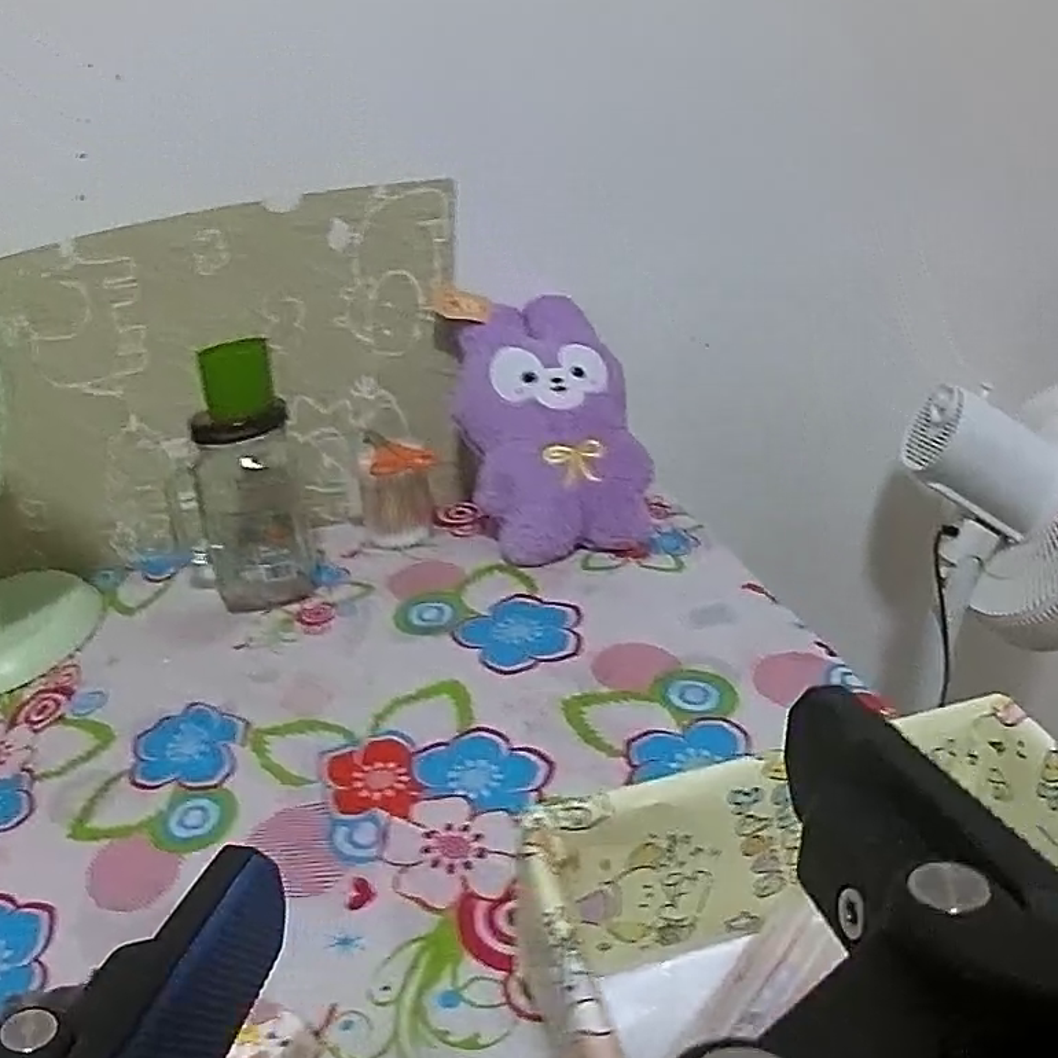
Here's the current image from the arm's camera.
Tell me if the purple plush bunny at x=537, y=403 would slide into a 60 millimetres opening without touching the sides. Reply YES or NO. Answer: NO.
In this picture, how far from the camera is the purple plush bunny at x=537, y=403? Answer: Approx. 60.9 centimetres.
